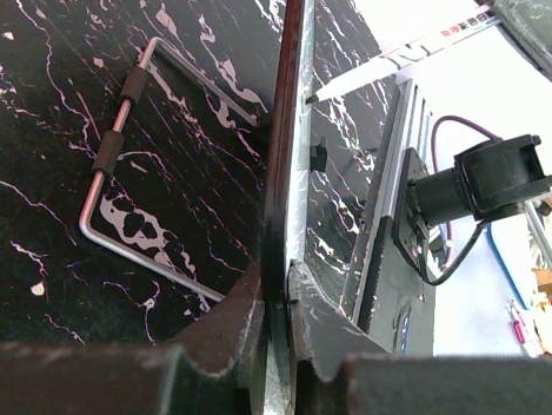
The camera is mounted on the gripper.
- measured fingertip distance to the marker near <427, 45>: 0.13 meters
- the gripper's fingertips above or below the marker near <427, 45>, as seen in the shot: below
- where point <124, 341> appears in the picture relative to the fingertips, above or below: below
